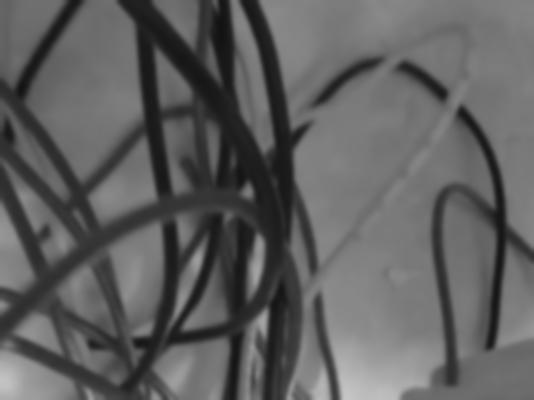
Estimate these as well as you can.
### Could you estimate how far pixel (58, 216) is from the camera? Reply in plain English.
Roughly 16.8 cm.

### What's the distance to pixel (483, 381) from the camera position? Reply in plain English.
Looks like 19.6 cm.

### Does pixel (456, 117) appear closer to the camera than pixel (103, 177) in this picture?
no

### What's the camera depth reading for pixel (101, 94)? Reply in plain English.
18.1 cm.

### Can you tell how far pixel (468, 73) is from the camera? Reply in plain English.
Depth: 24.8 cm.

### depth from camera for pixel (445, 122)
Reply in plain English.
Close to 24.1 cm.

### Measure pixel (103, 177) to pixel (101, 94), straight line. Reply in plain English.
I get 2.2 cm.

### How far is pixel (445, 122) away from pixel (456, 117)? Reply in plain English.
That's roughly 0.7 cm.

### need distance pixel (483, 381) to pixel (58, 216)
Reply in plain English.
Estimated: 12.3 cm.

